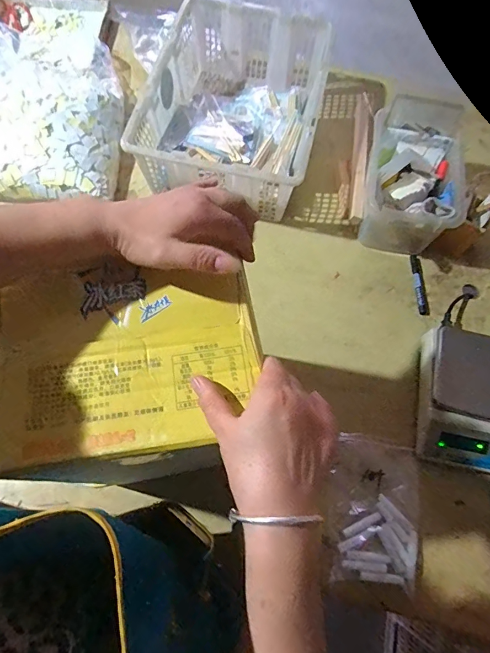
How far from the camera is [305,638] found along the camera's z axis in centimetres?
26.1

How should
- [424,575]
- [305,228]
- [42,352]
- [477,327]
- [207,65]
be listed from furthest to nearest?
[207,65], [305,228], [477,327], [424,575], [42,352]

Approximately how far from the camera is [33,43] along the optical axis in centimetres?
104.8

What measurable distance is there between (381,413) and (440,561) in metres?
0.250

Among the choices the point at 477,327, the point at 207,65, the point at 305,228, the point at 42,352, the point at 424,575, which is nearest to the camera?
the point at 42,352

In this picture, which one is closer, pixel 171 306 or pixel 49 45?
pixel 171 306

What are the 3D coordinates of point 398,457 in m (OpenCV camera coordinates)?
(0.272, 0.233, 0.702)

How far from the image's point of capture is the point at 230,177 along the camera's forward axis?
2.477ft

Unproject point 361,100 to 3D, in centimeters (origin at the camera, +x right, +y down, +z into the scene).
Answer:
(29.9, -58.1, 101.5)

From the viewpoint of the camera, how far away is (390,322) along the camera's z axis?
0.801m

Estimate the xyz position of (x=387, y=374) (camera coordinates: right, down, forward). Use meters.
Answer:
(0.273, 0.091, 0.756)

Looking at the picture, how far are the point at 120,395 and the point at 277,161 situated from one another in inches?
26.91

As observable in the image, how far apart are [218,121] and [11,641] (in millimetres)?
938

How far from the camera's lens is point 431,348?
732 millimetres

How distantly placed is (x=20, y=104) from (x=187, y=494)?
2.827 ft

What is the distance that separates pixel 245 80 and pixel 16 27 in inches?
25.33

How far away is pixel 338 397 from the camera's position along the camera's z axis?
733mm

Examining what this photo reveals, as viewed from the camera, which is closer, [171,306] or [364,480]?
[171,306]

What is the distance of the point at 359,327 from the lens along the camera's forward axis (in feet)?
2.624

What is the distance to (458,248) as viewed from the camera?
0.832 meters

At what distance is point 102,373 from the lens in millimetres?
350

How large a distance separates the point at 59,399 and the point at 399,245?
29.16 inches

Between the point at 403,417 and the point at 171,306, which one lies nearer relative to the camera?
the point at 171,306
